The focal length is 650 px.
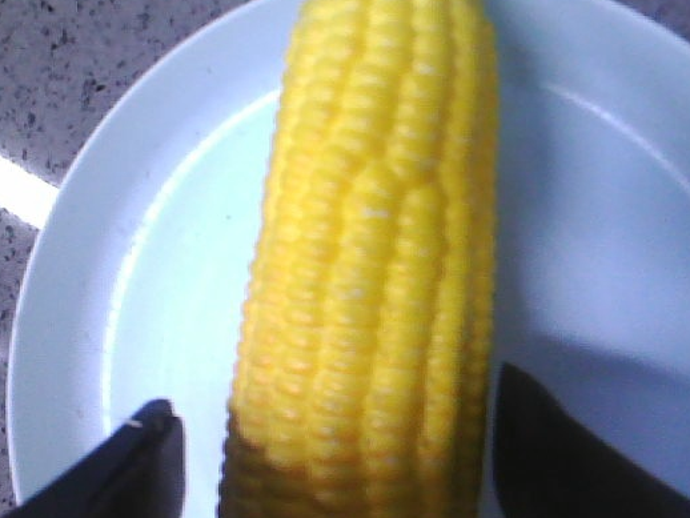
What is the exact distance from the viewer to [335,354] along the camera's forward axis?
3.96 inches

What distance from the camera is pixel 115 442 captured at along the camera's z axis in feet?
0.312

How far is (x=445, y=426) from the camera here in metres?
0.102

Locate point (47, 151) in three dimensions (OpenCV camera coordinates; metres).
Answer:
(-0.088, -0.032, 0.194)

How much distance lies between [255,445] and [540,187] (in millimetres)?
83

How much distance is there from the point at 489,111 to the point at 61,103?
0.445ft

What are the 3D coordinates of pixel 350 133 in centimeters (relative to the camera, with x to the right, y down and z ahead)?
(0.1, -2.1, 10.9)

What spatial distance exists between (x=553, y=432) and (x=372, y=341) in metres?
0.029

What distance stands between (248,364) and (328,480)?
0.94 inches

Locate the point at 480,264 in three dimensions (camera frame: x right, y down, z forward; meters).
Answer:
(0.022, 0.001, 0.109)

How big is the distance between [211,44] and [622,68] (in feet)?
0.304

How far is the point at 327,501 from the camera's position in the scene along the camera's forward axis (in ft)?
0.325

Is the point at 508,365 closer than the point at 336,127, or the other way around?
the point at 336,127

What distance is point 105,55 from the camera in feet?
0.625

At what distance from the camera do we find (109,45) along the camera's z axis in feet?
0.625

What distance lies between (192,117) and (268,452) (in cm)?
9.9

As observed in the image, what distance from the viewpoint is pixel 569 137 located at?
14.0 centimetres

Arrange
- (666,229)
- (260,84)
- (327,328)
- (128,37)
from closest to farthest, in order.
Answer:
1. (327,328)
2. (666,229)
3. (260,84)
4. (128,37)

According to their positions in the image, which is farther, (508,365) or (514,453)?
(508,365)

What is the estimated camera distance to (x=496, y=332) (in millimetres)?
145

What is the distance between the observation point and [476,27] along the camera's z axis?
11.4 centimetres

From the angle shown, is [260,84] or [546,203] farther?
[260,84]

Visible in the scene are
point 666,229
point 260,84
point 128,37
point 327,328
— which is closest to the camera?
point 327,328
